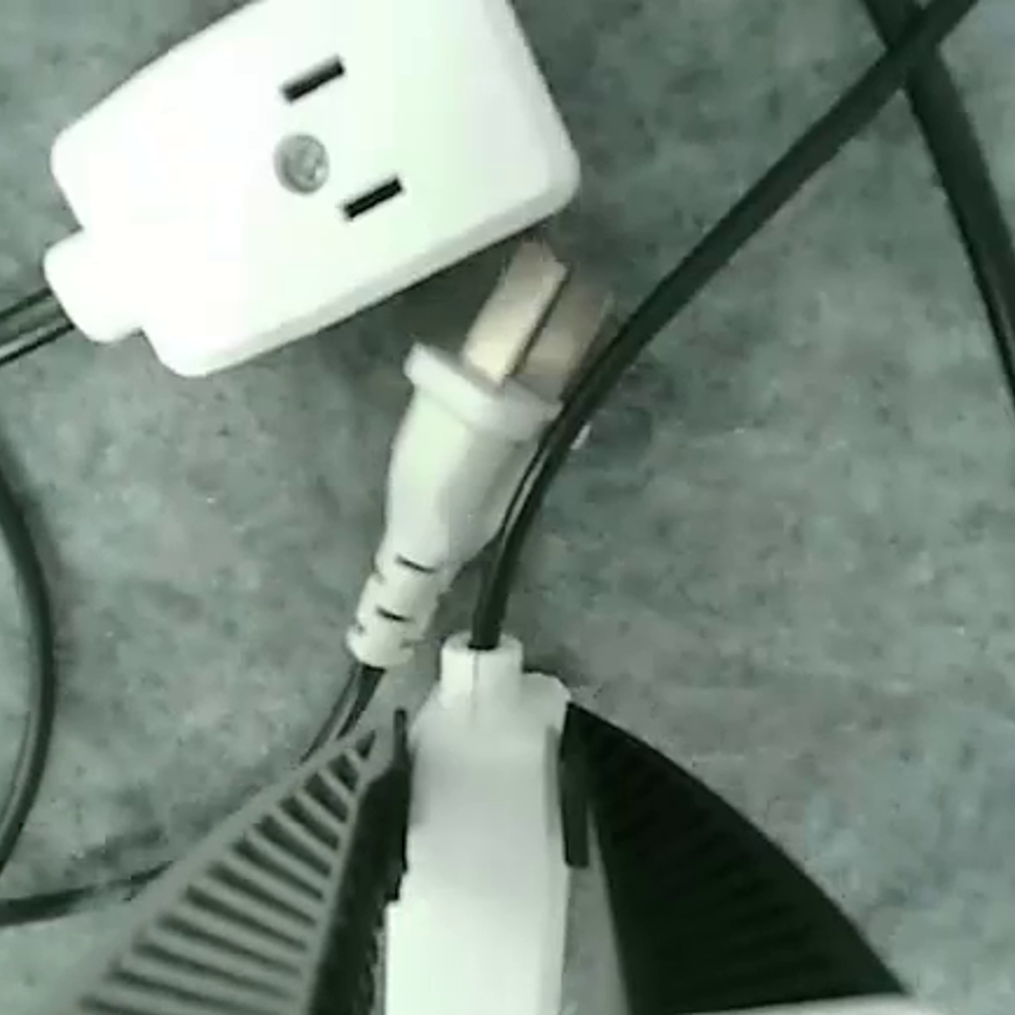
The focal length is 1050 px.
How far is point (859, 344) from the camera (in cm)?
13.6
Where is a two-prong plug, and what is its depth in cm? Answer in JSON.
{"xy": [454, 457], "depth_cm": 11.9}
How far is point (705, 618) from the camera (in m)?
0.14
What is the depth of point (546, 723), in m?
0.12
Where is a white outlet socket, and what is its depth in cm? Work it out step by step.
Pixel: (312, 176)
Opposite edges: (52, 284), (527, 46)
Apparent size = √((527 − 52)² + (284 − 46)²) = 531 px
True size ≈ 5.8 cm
Distance from the camera = focal length × true size / apparent size = 1050 × 5.8 / 531 = 11.5 cm
